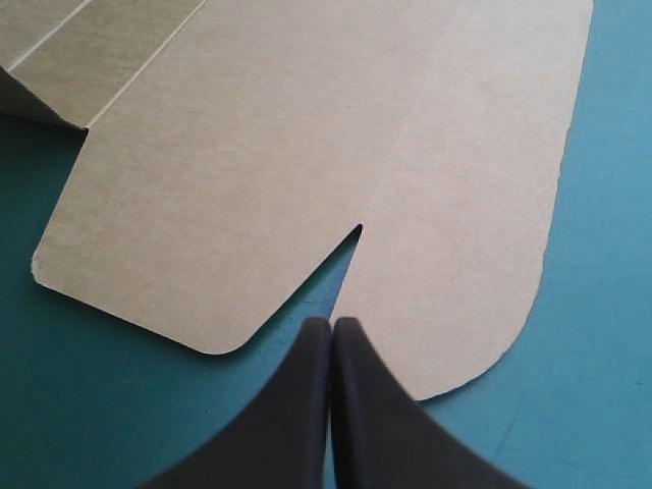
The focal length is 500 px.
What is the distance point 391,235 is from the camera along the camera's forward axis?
0.284 m

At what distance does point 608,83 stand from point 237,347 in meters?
0.311

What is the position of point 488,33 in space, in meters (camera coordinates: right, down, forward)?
(0.123, -0.142, 0.383)

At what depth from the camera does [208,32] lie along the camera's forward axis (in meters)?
0.369

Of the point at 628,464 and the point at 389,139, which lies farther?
the point at 389,139

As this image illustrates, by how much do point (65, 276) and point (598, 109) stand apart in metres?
0.346

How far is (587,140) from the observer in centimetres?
32.8

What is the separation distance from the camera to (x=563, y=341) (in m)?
0.254

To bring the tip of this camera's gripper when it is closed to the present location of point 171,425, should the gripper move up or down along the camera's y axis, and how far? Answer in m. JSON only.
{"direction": "down", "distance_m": 0.059}

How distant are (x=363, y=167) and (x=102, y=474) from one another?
207 mm

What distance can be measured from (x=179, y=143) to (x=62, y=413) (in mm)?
163

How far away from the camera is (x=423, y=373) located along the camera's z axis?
242mm

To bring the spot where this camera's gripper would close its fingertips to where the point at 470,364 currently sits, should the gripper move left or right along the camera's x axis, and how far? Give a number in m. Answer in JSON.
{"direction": "right", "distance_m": 0.069}

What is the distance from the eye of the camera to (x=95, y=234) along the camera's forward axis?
0.915 feet

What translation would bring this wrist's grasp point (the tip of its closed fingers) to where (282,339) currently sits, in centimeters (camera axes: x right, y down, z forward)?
(-2.2, 2.7, 12.7)

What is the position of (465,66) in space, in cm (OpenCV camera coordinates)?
(10.0, -11.0, 36.2)

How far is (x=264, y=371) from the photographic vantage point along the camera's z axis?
0.791 ft

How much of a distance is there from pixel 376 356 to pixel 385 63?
299mm

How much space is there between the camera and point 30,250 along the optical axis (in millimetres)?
271

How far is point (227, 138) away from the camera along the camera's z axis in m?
0.316

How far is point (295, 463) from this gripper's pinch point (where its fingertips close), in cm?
5.9

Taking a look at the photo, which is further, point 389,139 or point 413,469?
point 389,139

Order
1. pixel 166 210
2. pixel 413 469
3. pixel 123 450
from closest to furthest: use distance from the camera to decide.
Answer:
pixel 413 469 → pixel 123 450 → pixel 166 210

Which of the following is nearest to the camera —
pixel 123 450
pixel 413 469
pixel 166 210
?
pixel 413 469

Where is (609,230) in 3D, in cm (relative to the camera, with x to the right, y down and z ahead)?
(16.3, 0.6, 29.1)

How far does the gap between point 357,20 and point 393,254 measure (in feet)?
0.668
